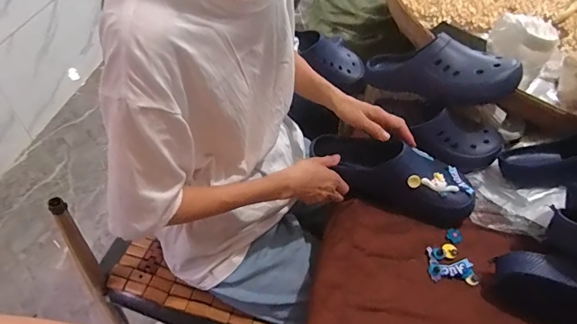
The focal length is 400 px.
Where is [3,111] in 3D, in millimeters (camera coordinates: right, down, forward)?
(-1055, -188, 1463)

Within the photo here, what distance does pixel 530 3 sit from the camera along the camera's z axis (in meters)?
1.078

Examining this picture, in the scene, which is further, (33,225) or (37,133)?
(37,133)

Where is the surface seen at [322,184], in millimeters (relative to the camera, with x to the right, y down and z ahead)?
(56, 37, 645)

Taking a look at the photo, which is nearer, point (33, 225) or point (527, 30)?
point (527, 30)

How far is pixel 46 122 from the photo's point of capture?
1.678 metres

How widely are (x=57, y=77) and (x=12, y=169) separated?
0.424 meters

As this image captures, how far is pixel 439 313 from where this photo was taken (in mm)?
583

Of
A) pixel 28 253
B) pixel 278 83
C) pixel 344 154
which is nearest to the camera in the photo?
pixel 278 83

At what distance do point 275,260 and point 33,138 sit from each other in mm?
1383

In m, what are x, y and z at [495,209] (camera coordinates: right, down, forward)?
(0.364, 0.083, 0.696)

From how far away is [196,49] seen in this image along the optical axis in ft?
1.455

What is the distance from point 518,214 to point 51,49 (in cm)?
173.1

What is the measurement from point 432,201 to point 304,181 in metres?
0.218

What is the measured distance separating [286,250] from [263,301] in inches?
3.92

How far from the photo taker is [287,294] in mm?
713

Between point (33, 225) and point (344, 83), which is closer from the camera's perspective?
point (344, 83)

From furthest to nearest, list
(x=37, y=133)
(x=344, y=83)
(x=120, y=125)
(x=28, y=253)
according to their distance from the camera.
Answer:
(x=37, y=133), (x=28, y=253), (x=344, y=83), (x=120, y=125)

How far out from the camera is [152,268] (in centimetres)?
79.3

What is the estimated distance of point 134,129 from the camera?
429 millimetres

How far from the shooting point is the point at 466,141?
744 mm

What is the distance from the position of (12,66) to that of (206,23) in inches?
54.30

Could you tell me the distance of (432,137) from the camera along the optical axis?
766 millimetres
